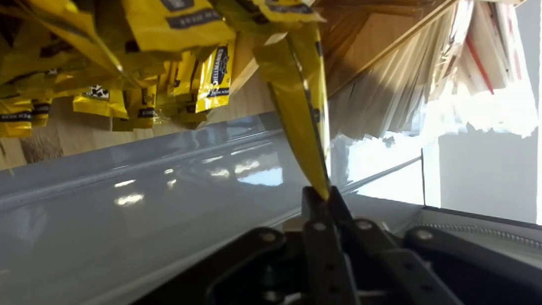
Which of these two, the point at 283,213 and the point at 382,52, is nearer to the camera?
the point at 382,52

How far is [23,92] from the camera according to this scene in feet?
0.503

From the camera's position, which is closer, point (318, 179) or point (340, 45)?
point (318, 179)

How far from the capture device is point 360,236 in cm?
12.0

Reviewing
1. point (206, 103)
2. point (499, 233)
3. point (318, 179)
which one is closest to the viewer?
point (318, 179)

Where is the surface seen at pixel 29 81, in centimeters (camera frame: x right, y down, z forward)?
(-9.4, -2.8, 14.0)

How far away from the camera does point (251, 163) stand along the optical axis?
0.404 metres

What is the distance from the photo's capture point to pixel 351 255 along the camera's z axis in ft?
0.383

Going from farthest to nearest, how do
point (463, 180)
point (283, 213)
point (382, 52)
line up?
1. point (463, 180)
2. point (283, 213)
3. point (382, 52)

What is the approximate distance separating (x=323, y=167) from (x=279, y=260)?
4.6 cm

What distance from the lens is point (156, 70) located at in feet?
0.616

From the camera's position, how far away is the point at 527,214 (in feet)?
6.547

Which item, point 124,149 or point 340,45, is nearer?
point 124,149

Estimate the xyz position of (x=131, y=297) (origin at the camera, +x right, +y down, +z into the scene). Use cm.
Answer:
(-12.7, 13.2, 32.5)

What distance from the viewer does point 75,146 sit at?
0.787ft

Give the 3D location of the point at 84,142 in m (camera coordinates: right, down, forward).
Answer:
(-0.127, -0.007, 0.244)

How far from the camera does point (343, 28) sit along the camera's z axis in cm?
34.6

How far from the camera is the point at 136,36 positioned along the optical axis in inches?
3.95

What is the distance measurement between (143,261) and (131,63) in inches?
10.22

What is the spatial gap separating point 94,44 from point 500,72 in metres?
0.388

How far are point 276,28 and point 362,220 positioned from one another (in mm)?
77

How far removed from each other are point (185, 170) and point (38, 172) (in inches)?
4.85

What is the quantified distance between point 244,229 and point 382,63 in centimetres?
22.4
